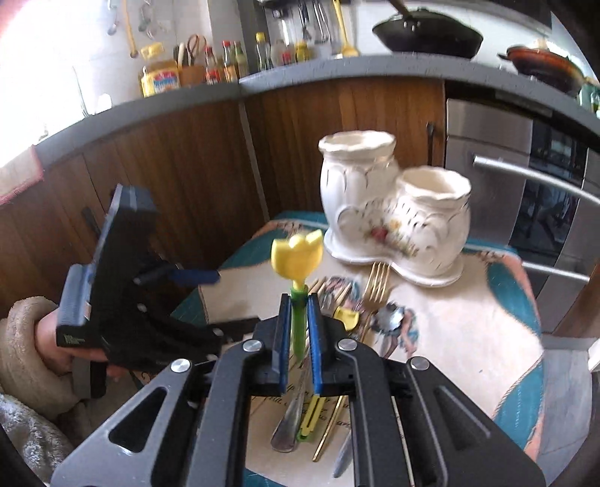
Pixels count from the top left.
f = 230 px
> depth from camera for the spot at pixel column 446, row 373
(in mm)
147
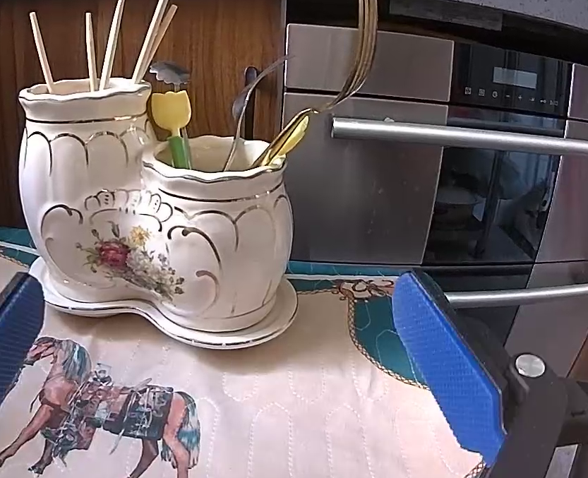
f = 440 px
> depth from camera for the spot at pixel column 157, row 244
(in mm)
219
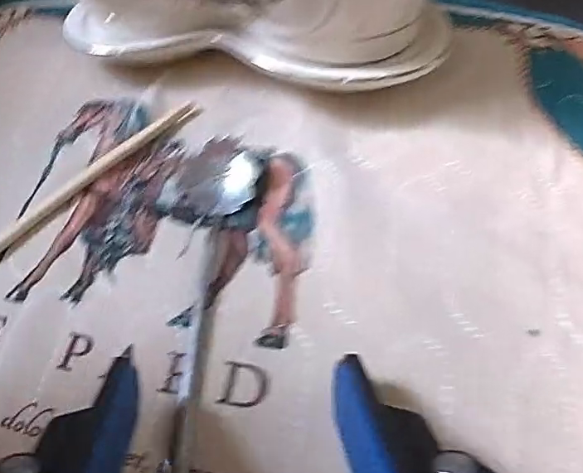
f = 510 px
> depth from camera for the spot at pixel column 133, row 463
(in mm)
118
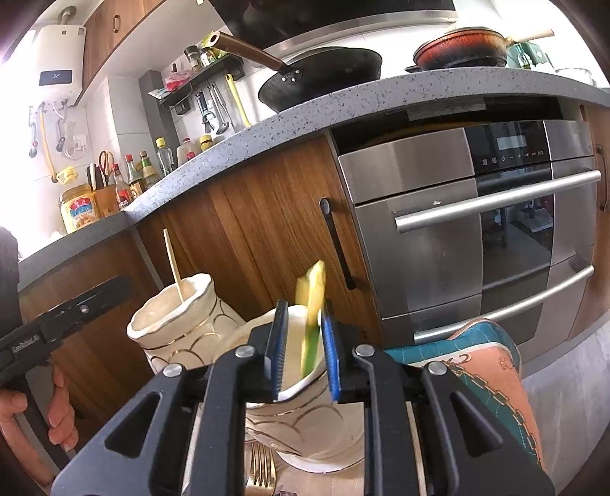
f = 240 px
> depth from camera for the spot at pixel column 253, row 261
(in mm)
408
